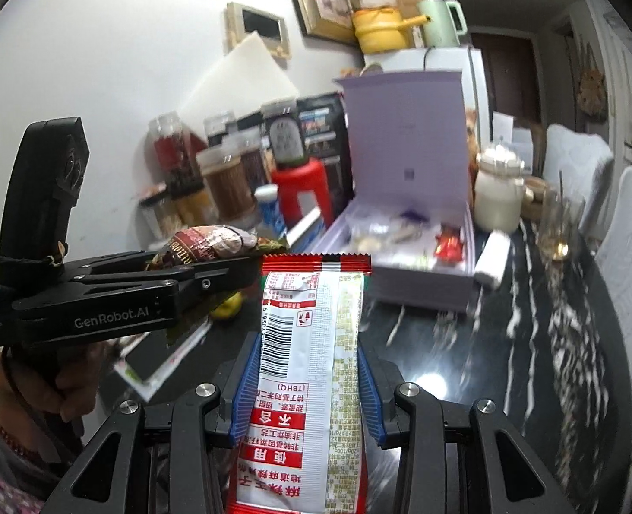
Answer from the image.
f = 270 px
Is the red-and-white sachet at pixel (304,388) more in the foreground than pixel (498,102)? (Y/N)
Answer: Y.
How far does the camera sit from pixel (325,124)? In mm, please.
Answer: 476 mm.
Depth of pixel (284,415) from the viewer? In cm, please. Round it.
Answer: 9 cm.
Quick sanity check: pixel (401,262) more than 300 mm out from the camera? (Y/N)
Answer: Y.
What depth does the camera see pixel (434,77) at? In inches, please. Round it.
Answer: 13 in.
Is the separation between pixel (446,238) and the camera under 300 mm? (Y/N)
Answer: N.
